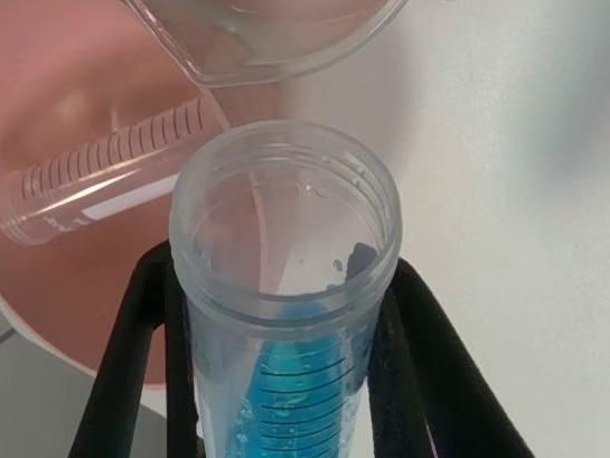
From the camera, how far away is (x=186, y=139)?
254mm

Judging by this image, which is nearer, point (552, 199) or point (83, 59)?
point (552, 199)

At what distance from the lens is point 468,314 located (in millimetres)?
284

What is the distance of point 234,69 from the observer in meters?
0.163

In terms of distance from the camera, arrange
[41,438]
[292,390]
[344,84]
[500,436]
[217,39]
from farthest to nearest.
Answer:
[41,438] > [344,84] > [217,39] > [292,390] > [500,436]

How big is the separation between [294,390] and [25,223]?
0.201 metres

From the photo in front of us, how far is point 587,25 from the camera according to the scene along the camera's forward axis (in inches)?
8.90

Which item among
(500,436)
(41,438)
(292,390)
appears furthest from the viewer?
(41,438)

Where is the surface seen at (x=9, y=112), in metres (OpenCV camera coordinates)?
(-0.118, -0.047, 0.281)

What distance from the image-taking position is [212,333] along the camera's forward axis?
0.109m

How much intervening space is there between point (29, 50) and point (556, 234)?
0.198 metres

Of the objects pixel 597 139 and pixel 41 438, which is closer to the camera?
pixel 597 139

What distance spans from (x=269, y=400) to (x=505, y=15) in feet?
0.540

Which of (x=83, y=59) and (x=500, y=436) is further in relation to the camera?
(x=83, y=59)

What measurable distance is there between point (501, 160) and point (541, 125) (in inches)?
0.67

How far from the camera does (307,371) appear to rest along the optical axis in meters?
0.110

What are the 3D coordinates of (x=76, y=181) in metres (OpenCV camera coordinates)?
(-0.086, -0.018, 0.267)

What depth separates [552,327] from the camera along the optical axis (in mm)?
271

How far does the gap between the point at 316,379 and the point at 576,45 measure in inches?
6.31

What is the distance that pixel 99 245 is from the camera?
1.018ft

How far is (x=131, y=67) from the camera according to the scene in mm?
279

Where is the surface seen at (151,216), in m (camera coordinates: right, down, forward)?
(-0.068, -0.005, 0.314)

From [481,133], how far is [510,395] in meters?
0.106
